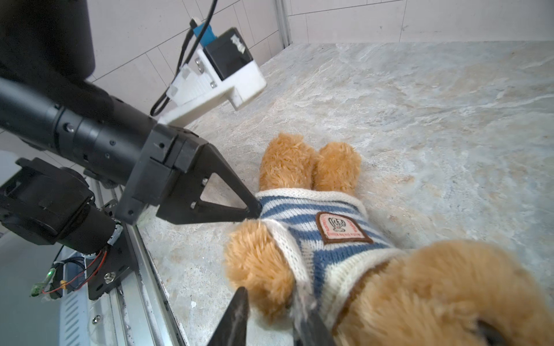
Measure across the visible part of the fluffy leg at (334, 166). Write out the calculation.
Physical size ≈ 5.4 cm
Opposite edges: (315, 164), (359, 170)
Size in pixels = √((359 - 315)² + (170 - 164)²) = 44 px
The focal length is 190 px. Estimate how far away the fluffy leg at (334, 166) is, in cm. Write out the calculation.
Distance from the camera = focal length × physical size / size in pixels = 190 × 5.4 / 44 = 23.3 cm
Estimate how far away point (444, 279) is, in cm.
7.7
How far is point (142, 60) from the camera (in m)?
0.524
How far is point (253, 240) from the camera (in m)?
0.110
